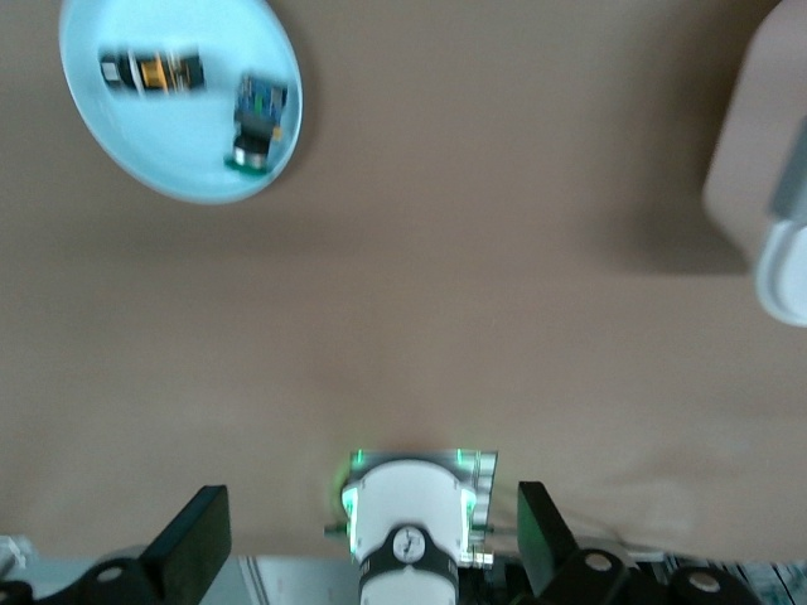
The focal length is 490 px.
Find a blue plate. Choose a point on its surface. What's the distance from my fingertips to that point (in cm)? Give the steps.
Where the fingertips would meet: pixel (376, 492), depth ≈ 16.4 cm
Blue plate: pixel (169, 139), depth ≈ 42.4 cm
Ahead = object depth − fingertip depth = 42.4 − 16.4 = 26.0 cm
Right of the fingertips ≈ -19.8 cm
Down from the fingertips ≈ -21.0 cm
Total distance = √(ahead² + right² + down²) = √(26.0² + (-19.8)² + (-21.0)²) = 38.8 cm
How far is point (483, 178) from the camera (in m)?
0.445
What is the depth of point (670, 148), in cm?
42.8
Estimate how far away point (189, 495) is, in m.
0.710
